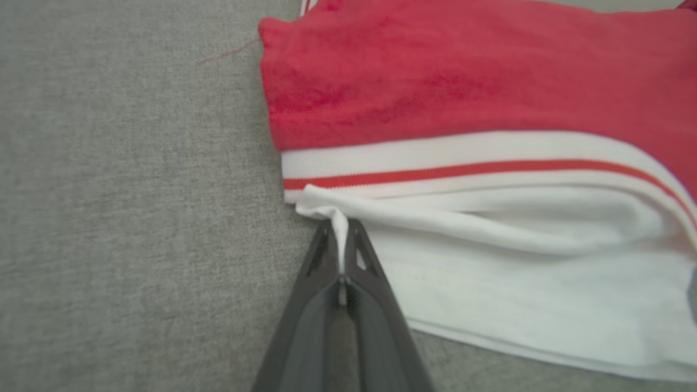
From where the picture was taken, the surface at 104,229 is about 3.4 inches away.
In camera coordinates, the surface at 345,30 has a depth of 4.1 inches.
The depth at the surface at 177,272 is 3.3 inches.
Looking through the camera, the surface at 674,272 is about 4.0 inches away.
The z-distance from the camera to the surface at 183,115 is 4.4 inches.
Seen from the camera, the surface at 239,89 lies at a depth of 4.8 inches.
